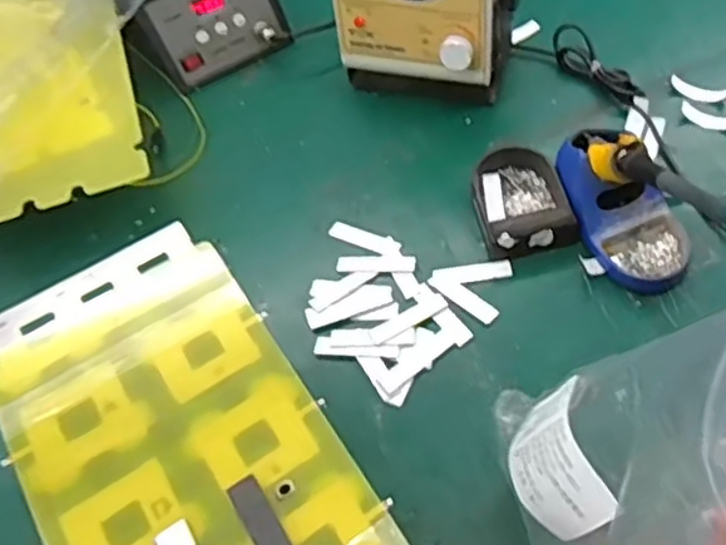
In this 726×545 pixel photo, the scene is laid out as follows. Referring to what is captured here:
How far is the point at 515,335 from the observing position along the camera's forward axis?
0.582 m

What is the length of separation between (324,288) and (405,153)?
0.156 m

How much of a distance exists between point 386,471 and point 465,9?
0.373 m

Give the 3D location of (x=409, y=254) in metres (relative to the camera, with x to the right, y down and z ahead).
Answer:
(0.041, -0.015, 0.633)

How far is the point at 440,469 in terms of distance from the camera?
0.539 meters

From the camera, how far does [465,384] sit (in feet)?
1.858

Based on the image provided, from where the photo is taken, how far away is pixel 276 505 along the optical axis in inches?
15.84

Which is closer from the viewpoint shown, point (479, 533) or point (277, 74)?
point (479, 533)

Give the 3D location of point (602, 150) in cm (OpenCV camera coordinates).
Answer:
(18.9, -9.6, 56.5)

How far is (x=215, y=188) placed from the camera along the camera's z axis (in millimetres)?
718

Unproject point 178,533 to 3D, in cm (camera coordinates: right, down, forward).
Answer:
(-8.4, 12.5, 40.5)

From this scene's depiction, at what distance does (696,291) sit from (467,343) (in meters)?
0.191

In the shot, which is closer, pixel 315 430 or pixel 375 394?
pixel 315 430

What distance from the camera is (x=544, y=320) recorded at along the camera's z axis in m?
0.585

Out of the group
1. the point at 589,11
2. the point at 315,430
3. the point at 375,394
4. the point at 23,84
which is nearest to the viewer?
the point at 315,430

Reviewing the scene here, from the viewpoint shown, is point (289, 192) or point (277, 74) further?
point (277, 74)

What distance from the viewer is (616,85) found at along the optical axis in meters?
0.688

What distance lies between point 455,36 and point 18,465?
17.19 inches

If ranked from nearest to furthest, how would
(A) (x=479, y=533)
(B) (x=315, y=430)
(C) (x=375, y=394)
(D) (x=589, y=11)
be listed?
(B) (x=315, y=430) < (A) (x=479, y=533) < (C) (x=375, y=394) < (D) (x=589, y=11)

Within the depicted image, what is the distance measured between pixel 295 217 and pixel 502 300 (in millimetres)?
199

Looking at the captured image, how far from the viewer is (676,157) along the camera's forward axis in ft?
2.105

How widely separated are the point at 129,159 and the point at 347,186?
0.177m

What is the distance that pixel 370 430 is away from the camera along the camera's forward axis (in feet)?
1.839
